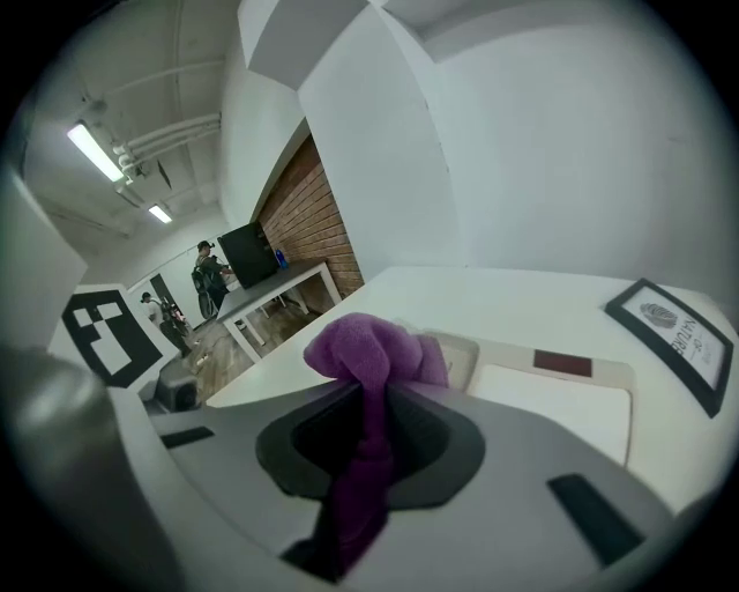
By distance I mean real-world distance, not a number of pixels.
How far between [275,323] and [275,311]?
507mm

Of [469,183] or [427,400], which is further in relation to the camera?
[469,183]

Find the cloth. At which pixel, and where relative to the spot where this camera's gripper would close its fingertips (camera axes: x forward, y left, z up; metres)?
[367, 354], offset (-0.008, -0.003, 0.017)

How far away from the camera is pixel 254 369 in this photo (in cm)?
28.0

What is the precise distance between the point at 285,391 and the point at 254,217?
237.0cm

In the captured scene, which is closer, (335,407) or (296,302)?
(335,407)

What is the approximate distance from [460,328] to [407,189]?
330 mm

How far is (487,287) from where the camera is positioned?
28.4 centimetres

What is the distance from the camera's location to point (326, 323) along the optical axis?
0.350 metres

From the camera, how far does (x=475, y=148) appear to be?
234 mm

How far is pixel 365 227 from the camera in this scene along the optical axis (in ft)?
1.755

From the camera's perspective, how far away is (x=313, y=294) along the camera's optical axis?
5.962 feet

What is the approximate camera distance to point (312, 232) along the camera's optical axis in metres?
1.203

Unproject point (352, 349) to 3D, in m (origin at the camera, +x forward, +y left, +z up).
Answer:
(0.101, 0.013, -0.034)

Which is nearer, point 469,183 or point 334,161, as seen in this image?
point 469,183

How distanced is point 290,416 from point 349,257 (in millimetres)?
1033

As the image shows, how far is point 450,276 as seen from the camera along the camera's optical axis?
1.181 ft

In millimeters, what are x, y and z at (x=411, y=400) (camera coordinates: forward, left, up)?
(73, -17, -50)
